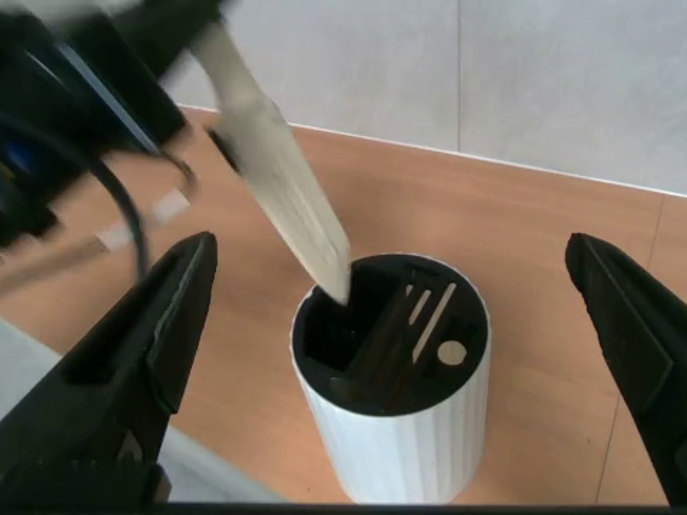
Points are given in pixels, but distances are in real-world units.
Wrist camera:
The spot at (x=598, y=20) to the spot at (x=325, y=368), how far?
56.3 cm

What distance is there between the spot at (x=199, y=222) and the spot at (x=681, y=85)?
76.0 cm

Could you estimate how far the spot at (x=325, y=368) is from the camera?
33.5 cm

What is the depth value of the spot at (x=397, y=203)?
78.6 cm

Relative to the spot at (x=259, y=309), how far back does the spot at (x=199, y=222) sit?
18.1 cm

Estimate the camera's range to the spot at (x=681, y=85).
57.0 cm

